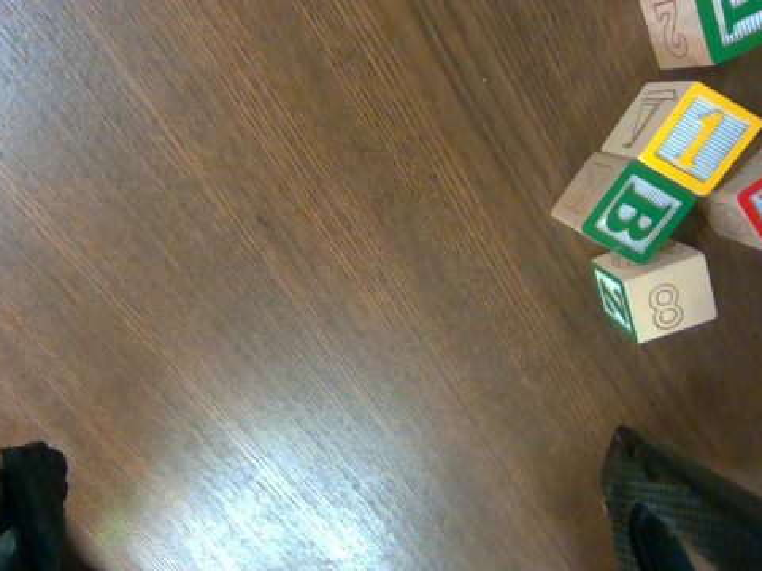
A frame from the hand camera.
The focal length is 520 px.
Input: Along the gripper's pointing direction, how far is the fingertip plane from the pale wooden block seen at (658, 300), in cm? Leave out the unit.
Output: 10.5
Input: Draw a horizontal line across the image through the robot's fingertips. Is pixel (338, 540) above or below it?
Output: below
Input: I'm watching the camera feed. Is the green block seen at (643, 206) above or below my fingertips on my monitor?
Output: above
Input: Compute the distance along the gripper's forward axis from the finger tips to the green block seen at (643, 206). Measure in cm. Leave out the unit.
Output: 11.0
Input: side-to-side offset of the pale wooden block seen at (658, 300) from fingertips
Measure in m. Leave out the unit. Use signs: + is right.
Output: 0.132
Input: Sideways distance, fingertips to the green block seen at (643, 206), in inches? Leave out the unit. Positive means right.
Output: 4.7
